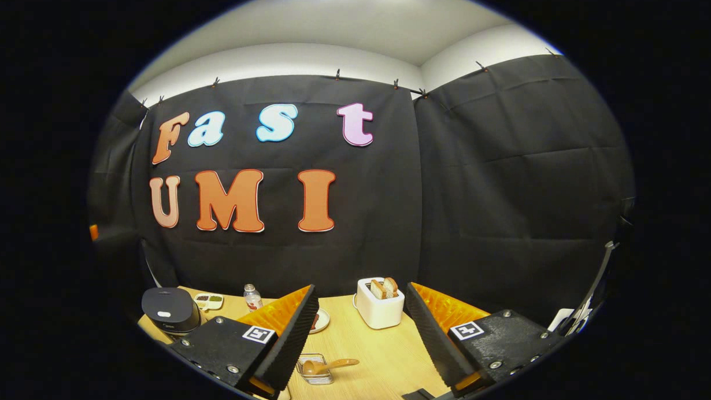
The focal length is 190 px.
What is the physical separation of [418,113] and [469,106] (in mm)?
391

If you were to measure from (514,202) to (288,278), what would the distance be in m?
1.068

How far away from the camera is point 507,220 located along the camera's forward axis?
537 millimetres

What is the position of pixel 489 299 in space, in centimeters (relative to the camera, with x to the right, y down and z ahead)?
(57.1, 47.8, 52.1)

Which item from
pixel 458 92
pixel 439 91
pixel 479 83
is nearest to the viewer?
pixel 479 83

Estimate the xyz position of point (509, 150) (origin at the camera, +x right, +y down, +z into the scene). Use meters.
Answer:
(0.621, -0.236, 0.527)

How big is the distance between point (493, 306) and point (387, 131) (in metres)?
1.121

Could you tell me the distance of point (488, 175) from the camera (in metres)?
0.632

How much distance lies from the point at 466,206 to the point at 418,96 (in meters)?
0.916

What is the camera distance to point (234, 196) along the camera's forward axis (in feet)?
2.312

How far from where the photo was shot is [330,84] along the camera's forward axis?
833 mm

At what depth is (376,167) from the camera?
916 mm

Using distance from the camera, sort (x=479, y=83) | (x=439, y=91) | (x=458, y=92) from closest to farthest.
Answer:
1. (x=479, y=83)
2. (x=458, y=92)
3. (x=439, y=91)

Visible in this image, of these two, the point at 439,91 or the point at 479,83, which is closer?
the point at 479,83

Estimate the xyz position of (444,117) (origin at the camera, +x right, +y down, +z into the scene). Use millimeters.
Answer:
(489, -520, 841)

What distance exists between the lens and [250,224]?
2.409 ft

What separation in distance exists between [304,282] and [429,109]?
1305 mm

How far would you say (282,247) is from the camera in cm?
78.6

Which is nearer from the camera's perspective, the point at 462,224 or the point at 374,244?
the point at 462,224

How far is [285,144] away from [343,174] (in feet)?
1.062

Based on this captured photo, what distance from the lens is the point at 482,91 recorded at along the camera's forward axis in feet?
1.916

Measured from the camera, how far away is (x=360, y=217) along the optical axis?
0.890 meters
